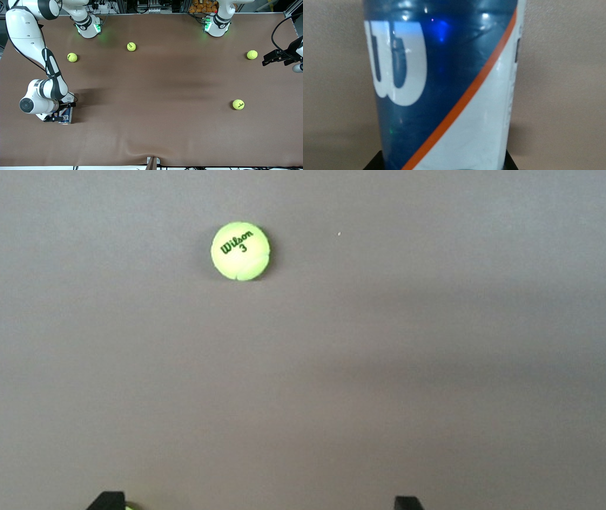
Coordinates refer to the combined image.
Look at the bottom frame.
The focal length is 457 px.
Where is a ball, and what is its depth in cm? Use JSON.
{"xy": [240, 252], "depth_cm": 51.6}
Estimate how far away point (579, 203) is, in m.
0.559
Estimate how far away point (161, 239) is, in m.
0.571
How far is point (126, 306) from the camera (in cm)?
58.9
